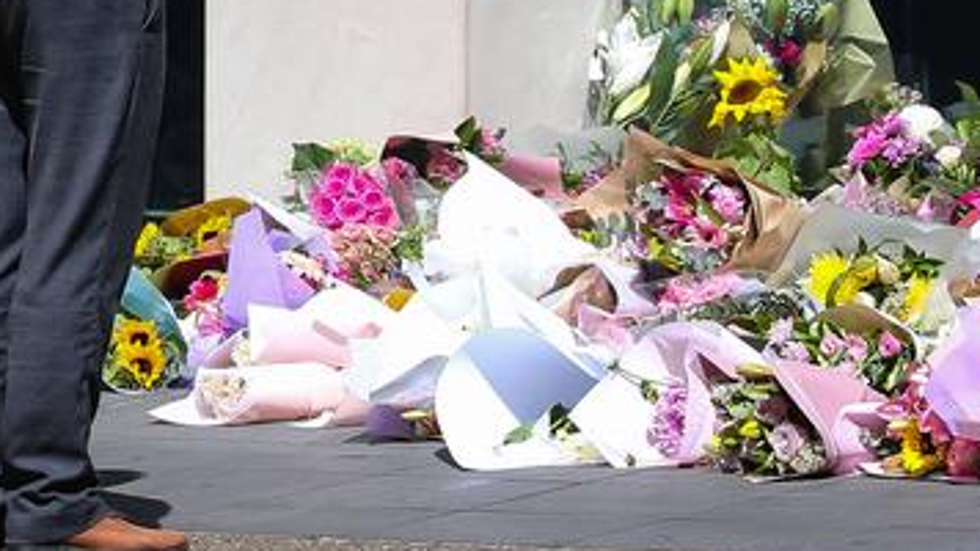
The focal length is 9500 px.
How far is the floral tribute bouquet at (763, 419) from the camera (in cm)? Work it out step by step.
Edges: (709, 452), (828, 452)
Real size ≈ 21.7 cm
Size in the image = 828 - 709 = 119 px
Depth = focal length * real size / size in the image = 9500 * 21.7 / 119 = 1732.4 cm
